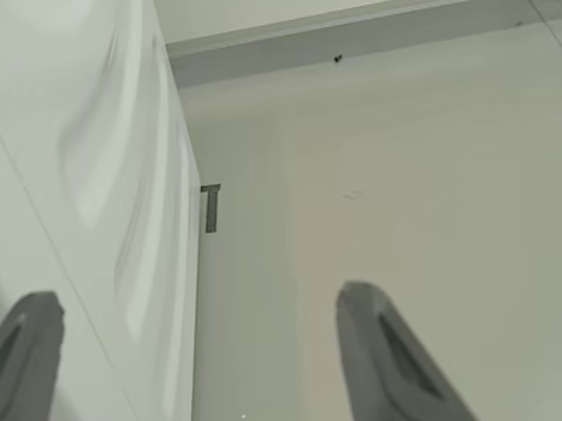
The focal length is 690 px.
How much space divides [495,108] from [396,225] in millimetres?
222

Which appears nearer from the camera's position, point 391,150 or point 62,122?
point 62,122

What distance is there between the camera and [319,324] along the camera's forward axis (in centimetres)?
64.0

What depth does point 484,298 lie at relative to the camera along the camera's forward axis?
64.5 centimetres

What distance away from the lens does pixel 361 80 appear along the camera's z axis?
35.94 inches

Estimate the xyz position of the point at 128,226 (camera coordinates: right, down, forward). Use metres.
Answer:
(-0.096, 0.010, 0.432)

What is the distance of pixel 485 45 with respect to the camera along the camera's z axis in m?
0.936

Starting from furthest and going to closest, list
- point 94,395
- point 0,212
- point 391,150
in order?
point 391,150 → point 94,395 → point 0,212

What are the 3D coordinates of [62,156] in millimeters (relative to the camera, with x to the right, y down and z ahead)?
(-106, -27, 330)

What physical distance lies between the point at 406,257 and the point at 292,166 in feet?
0.599

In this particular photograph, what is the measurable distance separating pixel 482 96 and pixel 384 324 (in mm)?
803

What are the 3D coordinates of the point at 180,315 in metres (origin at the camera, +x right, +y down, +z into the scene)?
(-0.080, 0.083, 0.549)

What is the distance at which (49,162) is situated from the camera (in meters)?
0.313

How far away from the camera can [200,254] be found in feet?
2.330

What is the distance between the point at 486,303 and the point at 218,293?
0.243 m

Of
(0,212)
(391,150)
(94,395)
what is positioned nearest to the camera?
(0,212)

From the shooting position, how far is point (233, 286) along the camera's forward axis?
676 millimetres

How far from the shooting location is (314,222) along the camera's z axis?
2.410ft

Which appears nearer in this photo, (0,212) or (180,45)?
(0,212)

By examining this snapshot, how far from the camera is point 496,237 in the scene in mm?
696

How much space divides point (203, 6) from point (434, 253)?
396 mm

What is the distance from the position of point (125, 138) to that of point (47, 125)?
13.6 centimetres
